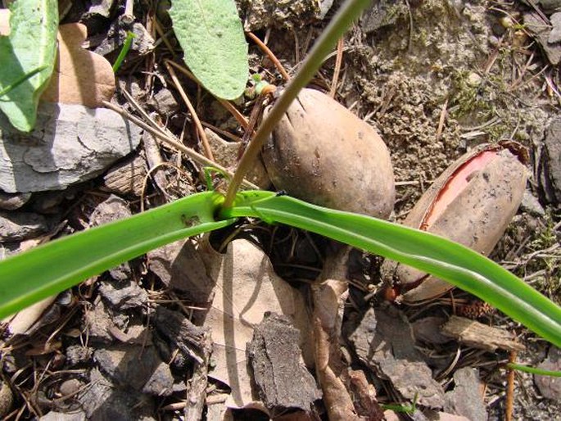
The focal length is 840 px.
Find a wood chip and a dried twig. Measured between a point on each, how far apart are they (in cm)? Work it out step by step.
Wood chip: at (479, 335), depth ~ 12.4 cm
Dried twig: at (175, 143), depth ~ 11.8 cm
Offset in the image plane ~ 5.2 cm
Depth offset = 12.4 - 11.8 = 0.6 cm
Straight-line distance = sqrt(offset in the image plane**2 + depth offset**2) = sqrt(5.2**2 + 0.6**2) = 5.2 cm
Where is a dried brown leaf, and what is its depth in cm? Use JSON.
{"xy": [79, 71], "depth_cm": 11.8}
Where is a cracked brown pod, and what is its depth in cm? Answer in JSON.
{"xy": [463, 211], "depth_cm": 12.0}
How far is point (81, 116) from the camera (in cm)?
11.7
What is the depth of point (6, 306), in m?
0.086
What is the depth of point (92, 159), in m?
0.115
